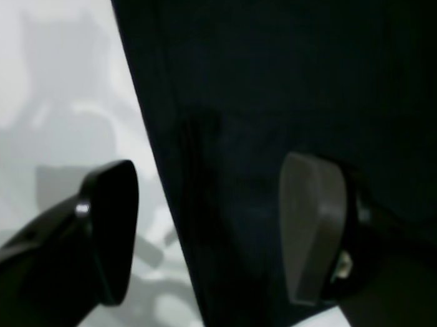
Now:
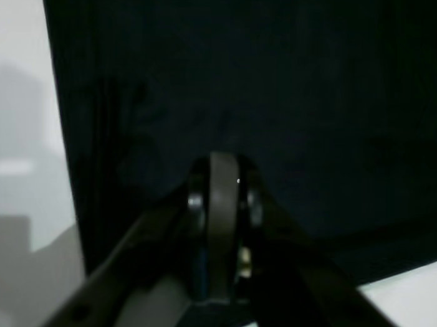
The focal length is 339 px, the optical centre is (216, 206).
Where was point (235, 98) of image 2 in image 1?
[294, 109]
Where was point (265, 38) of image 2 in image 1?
[318, 38]
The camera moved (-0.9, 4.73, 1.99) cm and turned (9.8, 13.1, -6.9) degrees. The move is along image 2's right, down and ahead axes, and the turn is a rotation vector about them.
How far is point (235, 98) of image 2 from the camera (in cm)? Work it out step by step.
Match in image 1: (294, 109)
Lens distortion: small
Corrected for the turn = (294, 109) rotated by (-9.8, -13.1, 6.9) degrees = (221, 176)
Disparity in y = 176 - 98 = 78 px
Pixels from centre = 176 - 206 = -30 px
Depth = (focal length * move down - pixels from centre * move ahead) / disparity = (339 * 4.73 - (-30) * 1.99) / 78 = (1603.47 - (-59.7)) / 78 = 1663.17 / 78 = 21.3 cm
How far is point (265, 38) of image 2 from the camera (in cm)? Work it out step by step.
Match in image 1: (318, 38)
Lens distortion: small
Corrected for the turn = (318, 38) rotated by (-9.8, -13.1, 6.9) degrees = (248, 118)
Disparity in y = 118 - 38 = 80 px
Pixels from centre = 118 - 206 = -88 px
Depth = (focal length * move down - pixels from centre * move ahead) / disparity = (339 * 4.73 - (-88) * 1.99) / 80 = (1603.47 - (-175.12)) / 80 = 1778.59 / 80 = 22.2 cm
